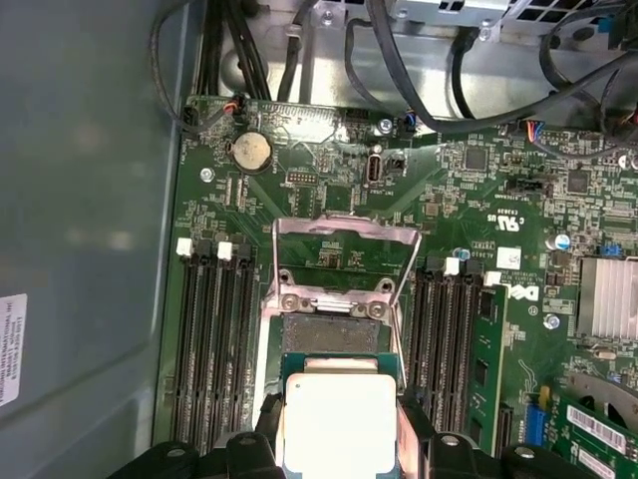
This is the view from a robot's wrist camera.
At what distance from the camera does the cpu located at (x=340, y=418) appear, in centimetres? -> 14.9 centimetres
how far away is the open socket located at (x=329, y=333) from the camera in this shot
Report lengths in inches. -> 8.0 inches
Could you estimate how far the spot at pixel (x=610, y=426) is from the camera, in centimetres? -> 16.3 centimetres
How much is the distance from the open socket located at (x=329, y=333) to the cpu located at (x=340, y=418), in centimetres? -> 5.9 centimetres
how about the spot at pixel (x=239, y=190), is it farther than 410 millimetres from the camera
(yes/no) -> no
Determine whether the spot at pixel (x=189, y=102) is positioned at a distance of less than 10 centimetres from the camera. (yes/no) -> no
